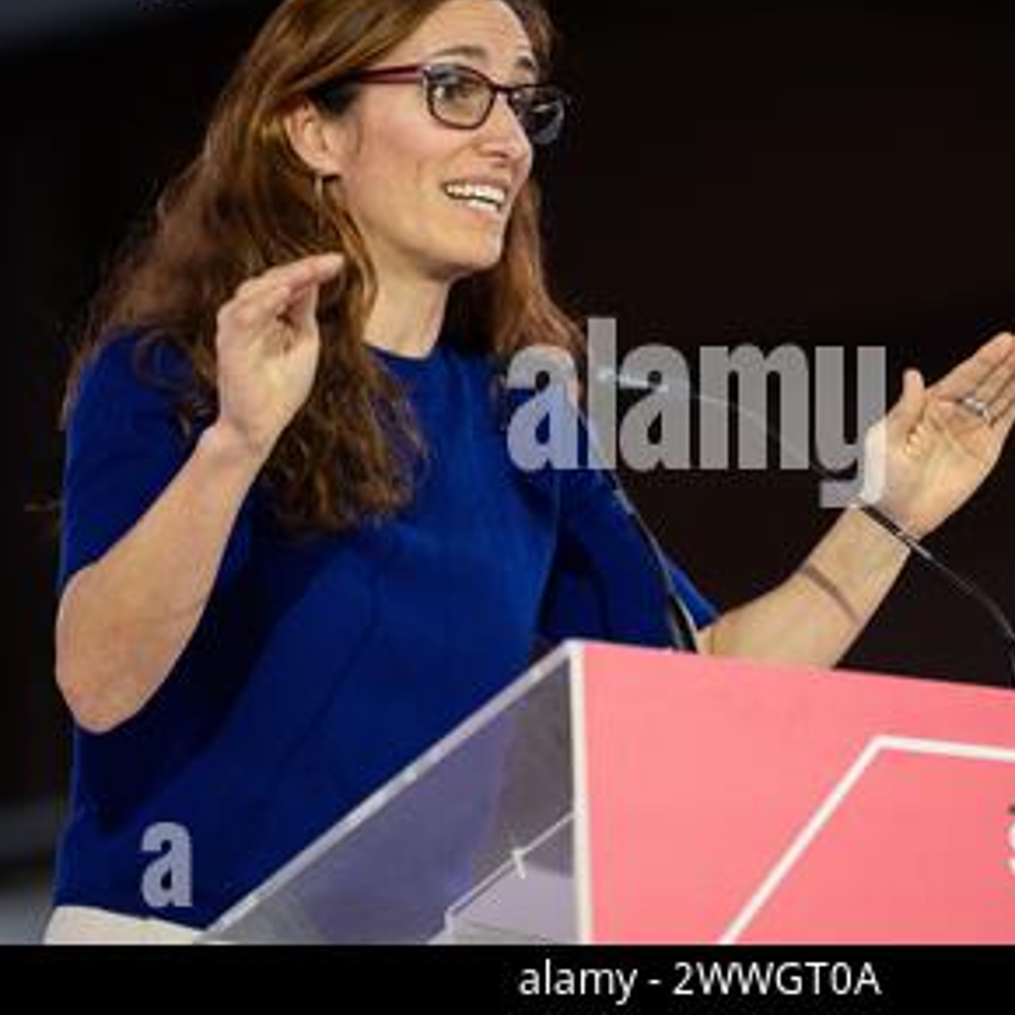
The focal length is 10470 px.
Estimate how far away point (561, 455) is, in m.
7.164
